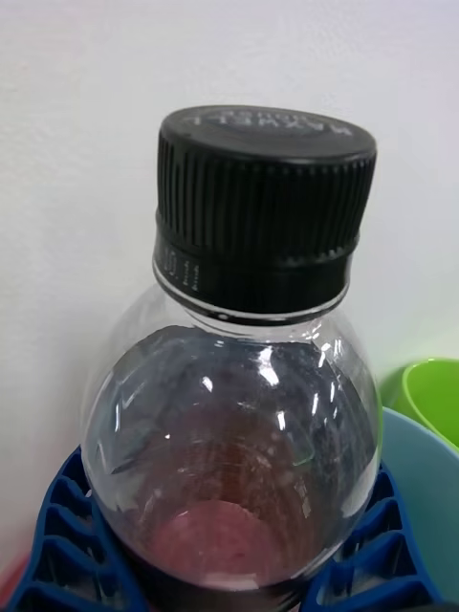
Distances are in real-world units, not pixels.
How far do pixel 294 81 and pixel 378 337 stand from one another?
22.3cm

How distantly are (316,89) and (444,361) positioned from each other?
1.101ft

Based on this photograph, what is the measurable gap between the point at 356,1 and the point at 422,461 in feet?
1.023

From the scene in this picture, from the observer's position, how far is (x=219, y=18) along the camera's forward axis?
157 millimetres

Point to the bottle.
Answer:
[243, 402]

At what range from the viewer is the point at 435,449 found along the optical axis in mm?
295

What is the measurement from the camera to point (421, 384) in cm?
40.2

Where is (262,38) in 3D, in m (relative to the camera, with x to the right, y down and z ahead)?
(0.015, -0.121, 0.167)

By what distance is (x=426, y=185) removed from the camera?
26.5cm

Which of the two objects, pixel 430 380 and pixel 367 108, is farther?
pixel 430 380

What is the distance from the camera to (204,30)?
15.7 centimetres

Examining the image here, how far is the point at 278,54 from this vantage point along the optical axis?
173 mm

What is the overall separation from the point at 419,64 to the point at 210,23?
0.128 metres

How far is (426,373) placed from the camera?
15.77 inches

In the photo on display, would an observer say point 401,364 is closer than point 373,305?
No

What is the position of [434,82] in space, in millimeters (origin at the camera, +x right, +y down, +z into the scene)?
(123, -134, 222)

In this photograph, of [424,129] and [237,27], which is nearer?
[237,27]

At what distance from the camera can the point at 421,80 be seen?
0.709ft
